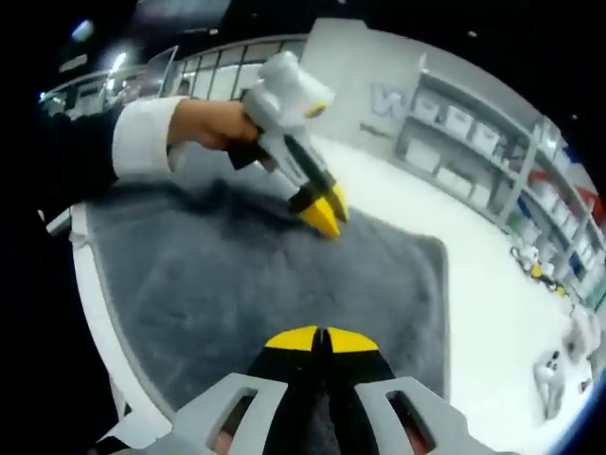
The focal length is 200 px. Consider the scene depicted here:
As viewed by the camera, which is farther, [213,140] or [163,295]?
[213,140]

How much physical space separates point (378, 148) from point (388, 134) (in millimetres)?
255

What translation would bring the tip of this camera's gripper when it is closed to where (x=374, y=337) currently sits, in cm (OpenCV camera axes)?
(3.2, 1.9, 0.1)

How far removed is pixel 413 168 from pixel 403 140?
0.47 meters

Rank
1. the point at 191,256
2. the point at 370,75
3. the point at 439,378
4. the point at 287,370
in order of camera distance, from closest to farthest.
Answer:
the point at 287,370, the point at 439,378, the point at 191,256, the point at 370,75

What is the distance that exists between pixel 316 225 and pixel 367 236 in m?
0.07

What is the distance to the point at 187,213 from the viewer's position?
19.2 cm

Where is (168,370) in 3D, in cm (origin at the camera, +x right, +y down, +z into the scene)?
(-8.3, 7.6, 7.1)

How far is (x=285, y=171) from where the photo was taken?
0.19 metres

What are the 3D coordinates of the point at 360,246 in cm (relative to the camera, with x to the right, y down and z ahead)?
(5.1, 1.3, 22.6)

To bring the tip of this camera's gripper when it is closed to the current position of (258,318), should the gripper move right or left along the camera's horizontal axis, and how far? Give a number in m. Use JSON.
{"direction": "left", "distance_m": 0.049}

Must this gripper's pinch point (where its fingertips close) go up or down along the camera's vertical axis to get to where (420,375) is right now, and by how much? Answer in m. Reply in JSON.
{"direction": "down", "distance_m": 0.043}

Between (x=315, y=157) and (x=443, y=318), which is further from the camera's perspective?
(x=315, y=157)

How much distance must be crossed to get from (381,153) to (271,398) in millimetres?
2838

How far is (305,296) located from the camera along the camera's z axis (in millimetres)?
150

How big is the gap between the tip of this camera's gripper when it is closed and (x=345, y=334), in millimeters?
30

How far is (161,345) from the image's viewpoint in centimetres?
8.1

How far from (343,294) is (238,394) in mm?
125

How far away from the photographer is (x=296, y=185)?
196 mm

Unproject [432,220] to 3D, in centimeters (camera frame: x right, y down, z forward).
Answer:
(27.7, -3.6, 41.9)

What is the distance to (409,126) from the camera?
2091mm

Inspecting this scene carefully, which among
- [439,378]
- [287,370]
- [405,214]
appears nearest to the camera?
[287,370]

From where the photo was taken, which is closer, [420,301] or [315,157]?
[420,301]

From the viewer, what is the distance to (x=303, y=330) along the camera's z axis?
0.336 ft

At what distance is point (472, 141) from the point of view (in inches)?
54.83

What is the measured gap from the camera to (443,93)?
63.40 inches

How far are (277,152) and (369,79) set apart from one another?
2.86 meters
